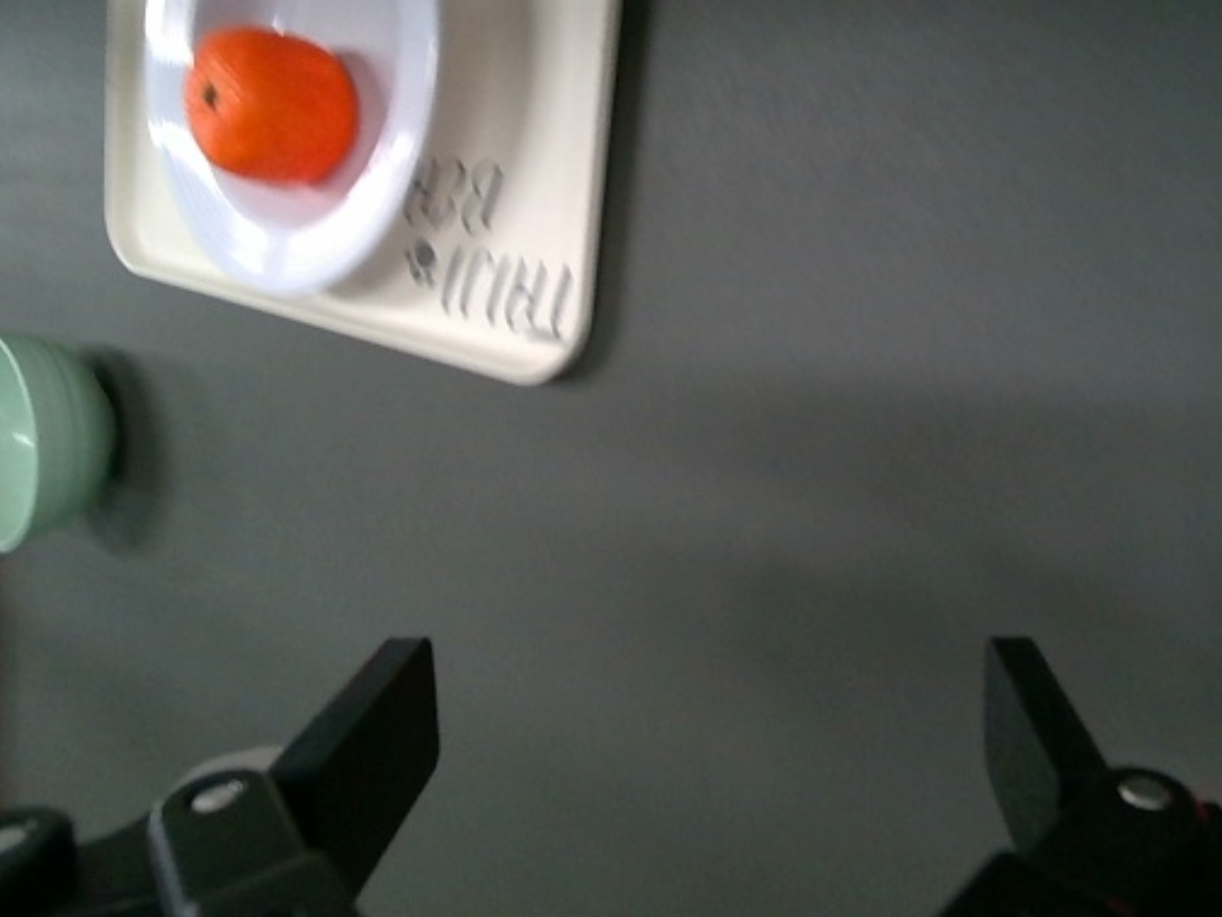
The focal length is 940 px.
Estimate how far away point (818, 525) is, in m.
0.326
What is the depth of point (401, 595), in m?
0.449
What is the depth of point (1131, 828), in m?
0.100
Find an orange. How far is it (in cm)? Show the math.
Pixel: (270, 98)
Endpoints: (256, 179), (285, 34)
Apparent span = sqrt((285 - 256)^2 + (179 - 34)^2) = 148 px
Actual span ≈ 6.6 cm
Distance = focal length * actual span / apparent span = 940 * 6.6 / 148 = 41.9 cm
